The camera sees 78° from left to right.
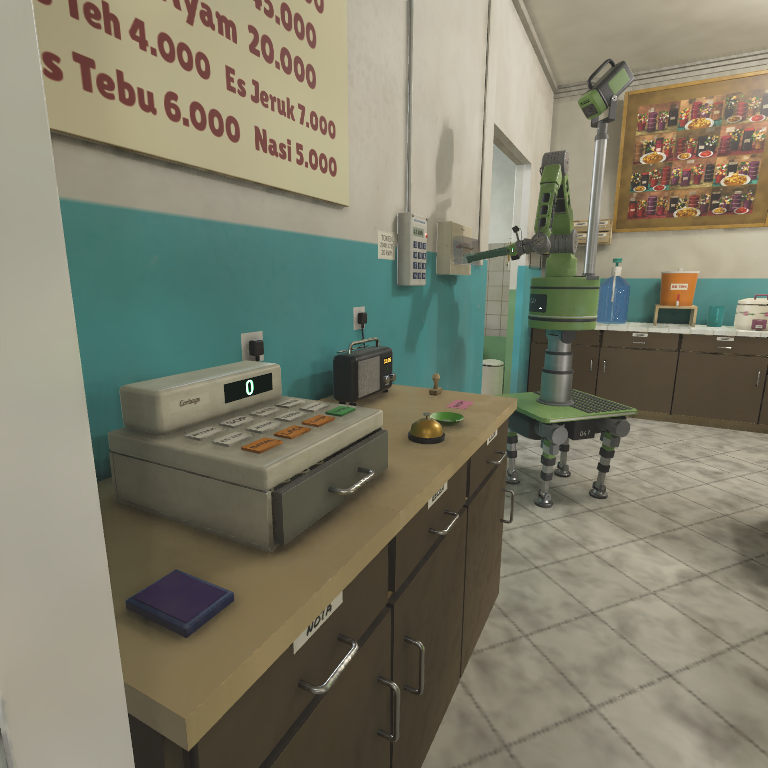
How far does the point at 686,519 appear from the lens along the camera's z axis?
7.848ft

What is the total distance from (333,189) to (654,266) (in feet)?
12.68

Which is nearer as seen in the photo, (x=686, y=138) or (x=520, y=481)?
(x=520, y=481)

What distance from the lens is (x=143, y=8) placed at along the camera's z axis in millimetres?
858

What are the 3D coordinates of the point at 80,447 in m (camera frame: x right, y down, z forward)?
(-0.135, 0.028, 0.211)

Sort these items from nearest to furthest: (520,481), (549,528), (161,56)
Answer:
(161,56)
(549,528)
(520,481)

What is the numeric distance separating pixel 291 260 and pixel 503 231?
3.97m

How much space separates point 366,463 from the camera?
0.85 m

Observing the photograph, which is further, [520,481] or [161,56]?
[520,481]

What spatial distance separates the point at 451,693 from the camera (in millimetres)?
1246

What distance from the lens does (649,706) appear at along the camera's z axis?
4.389ft

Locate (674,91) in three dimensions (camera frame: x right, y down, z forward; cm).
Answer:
(234.9, -236.5, 384.2)

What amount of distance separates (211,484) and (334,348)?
0.92 metres

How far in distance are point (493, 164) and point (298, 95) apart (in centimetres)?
399.6

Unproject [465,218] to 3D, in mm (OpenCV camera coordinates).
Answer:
(441, -895, 2571)

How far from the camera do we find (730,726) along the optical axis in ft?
4.19

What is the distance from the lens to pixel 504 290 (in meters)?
4.91

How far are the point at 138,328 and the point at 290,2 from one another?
36.10 inches

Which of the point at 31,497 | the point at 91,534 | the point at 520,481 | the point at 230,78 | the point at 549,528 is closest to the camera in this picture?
the point at 31,497

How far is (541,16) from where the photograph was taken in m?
3.18

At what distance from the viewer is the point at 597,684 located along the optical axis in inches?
55.52

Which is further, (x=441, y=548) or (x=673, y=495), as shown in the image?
(x=673, y=495)

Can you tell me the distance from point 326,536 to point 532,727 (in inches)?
40.24
